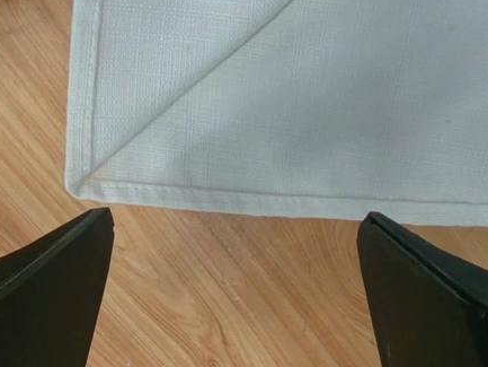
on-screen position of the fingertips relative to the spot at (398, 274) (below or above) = above
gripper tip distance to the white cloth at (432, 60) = 9.3 cm
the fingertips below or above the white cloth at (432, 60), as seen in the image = below
